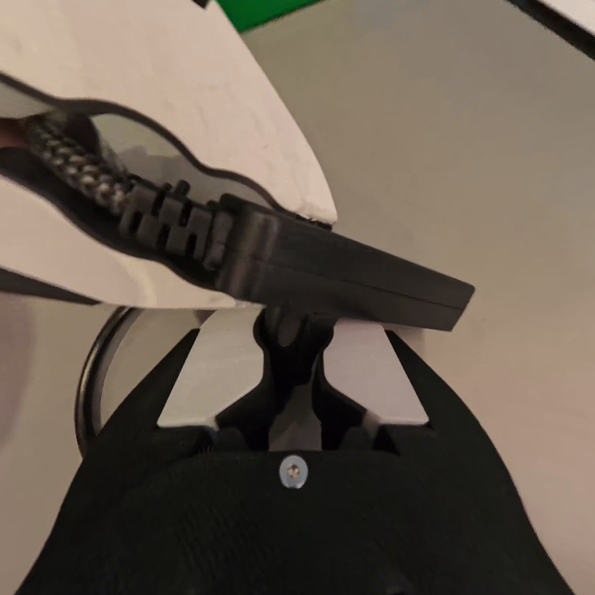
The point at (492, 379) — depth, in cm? 13.0 centimeters
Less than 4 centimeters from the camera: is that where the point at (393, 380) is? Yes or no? No
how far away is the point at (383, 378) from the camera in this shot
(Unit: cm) 7.5 centimeters
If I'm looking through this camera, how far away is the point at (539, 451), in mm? 118 millimeters
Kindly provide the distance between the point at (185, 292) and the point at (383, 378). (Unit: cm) 6.7 centimeters
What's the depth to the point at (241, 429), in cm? 7.1 centimeters
